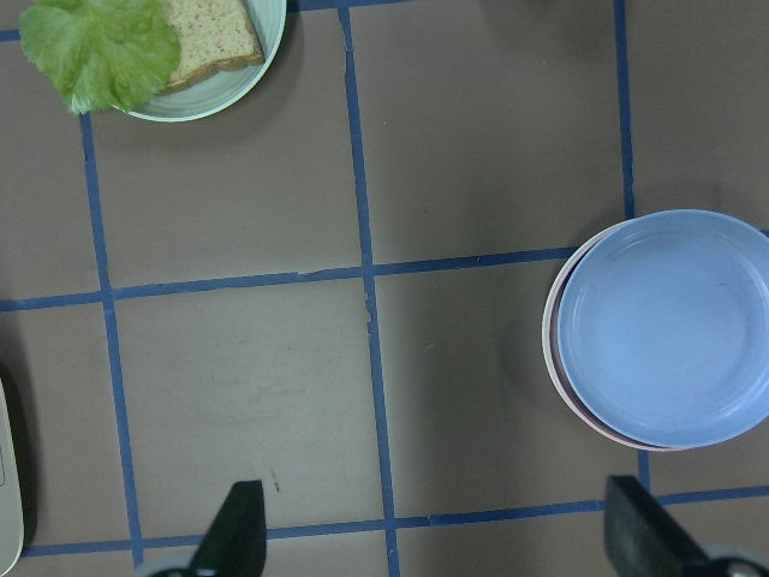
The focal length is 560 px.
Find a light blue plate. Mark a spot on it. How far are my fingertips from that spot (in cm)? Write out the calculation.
Where the fingertips would meet: at (430, 490), depth ≈ 16.0 cm
Light blue plate: at (663, 315), depth ≈ 50.7 cm
Ahead = object depth - fingertip depth = 50.7 - 16.0 = 34.7 cm
Right of the fingertips ≈ 23.8 cm
Down from the fingertips ≈ -3.3 cm
Straight-line distance = sqrt(ahead^2 + right^2 + down^2) = sqrt(34.7^2 + 23.8^2 + (-3.3)^2) = 42.2 cm
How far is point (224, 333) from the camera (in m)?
0.515
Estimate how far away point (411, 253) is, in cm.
51.0
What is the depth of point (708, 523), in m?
0.527
